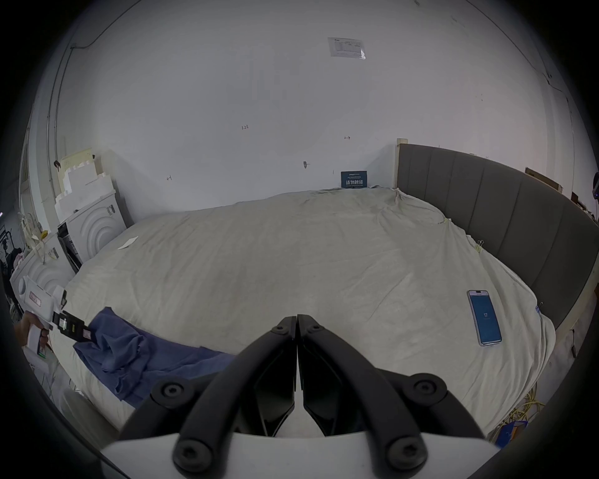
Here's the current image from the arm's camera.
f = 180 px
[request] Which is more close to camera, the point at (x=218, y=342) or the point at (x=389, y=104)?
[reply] the point at (x=218, y=342)
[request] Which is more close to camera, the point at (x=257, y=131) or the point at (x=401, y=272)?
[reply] the point at (x=401, y=272)
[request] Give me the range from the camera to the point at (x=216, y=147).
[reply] 93.8 cm
